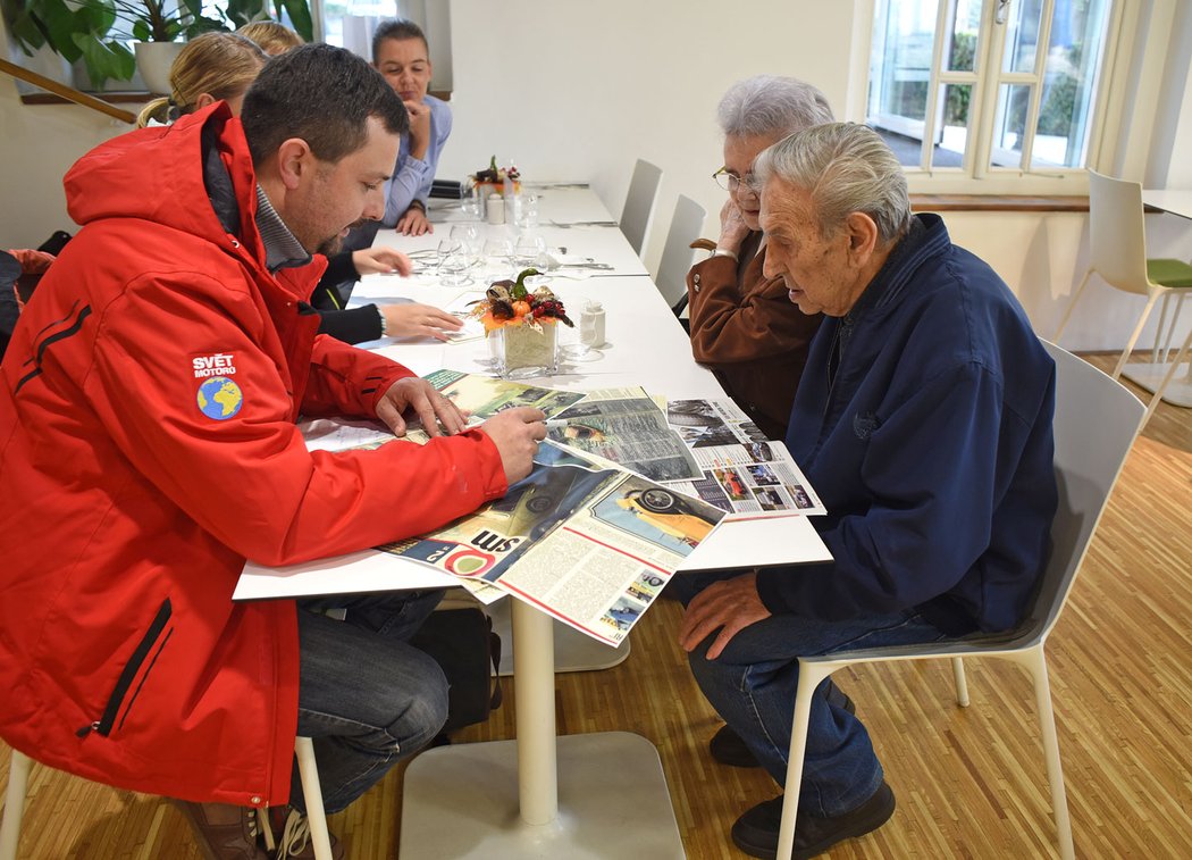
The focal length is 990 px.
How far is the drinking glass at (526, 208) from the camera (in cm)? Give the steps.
Opposite edges: (526, 192), (526, 228)
Actual size ≈ 12.1 cm
Size in pixels = 228 - 192 = 36 px
Depth = focal length × actual size / size in pixels = 990 × 12.1 / 36 = 332.8 cm
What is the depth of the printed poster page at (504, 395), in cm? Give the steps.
Opposite edges: (423, 377), (582, 398)
Actual size ≈ 29.2 cm
Size in pixels = √((582 - 423)² + (398 - 377)²) = 160 px
Depth = focal length × actual size / size in pixels = 990 × 29.2 / 160 = 180.7 cm
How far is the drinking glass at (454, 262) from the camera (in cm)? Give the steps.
Opposite edges: (454, 240), (454, 286)
Actual size ≈ 13.1 cm
Size in pixels = 286 - 240 = 46 px
Depth = focal length × actual size / size in pixels = 990 × 13.1 / 46 = 281.9 cm
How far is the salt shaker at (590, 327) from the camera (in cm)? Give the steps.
Opposite edges: (593, 301), (592, 348)
Actual size ≈ 10.0 cm
Size in pixels = √((593 - 592)² + (348 - 301)²) = 47 px
Depth = focal length × actual size / size in pixels = 990 × 10.0 / 47 = 210.6 cm
